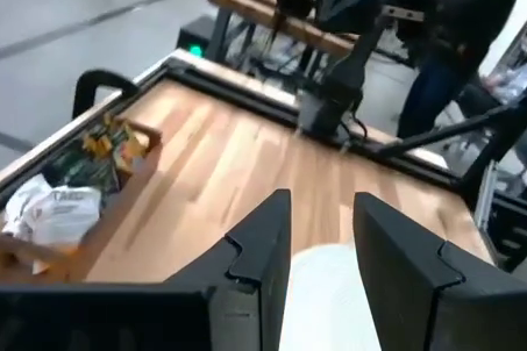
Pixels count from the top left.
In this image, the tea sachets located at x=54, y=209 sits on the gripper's left.
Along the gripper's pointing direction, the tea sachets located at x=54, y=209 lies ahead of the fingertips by 20.4 cm.
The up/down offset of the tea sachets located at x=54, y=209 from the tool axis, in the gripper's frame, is 11.7 cm down.
